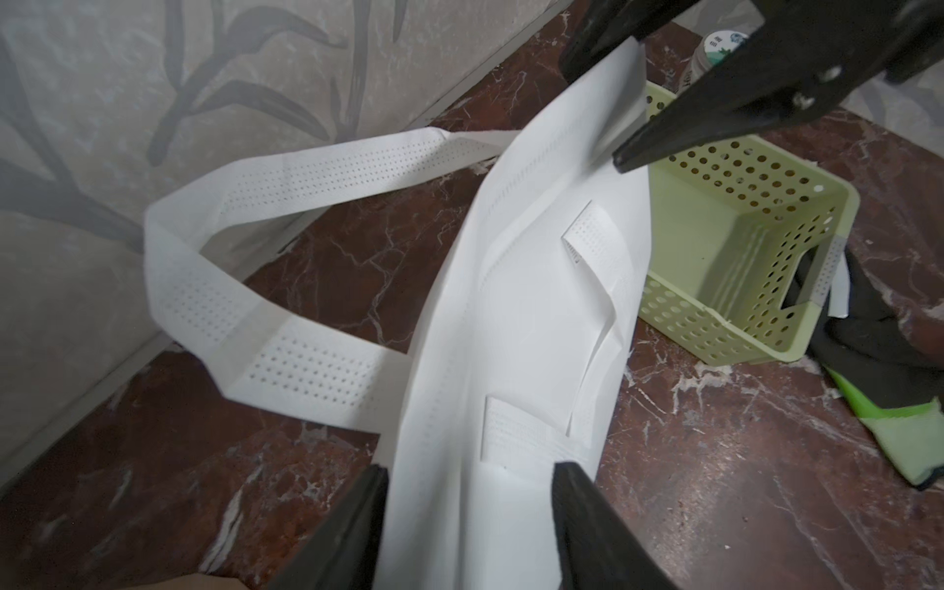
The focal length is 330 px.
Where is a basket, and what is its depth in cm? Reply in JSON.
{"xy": [749, 207], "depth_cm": 40.2}
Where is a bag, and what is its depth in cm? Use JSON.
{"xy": [496, 400], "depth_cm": 12.3}
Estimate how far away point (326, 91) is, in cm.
37.0
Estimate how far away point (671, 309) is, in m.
0.316
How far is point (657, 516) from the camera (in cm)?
29.9
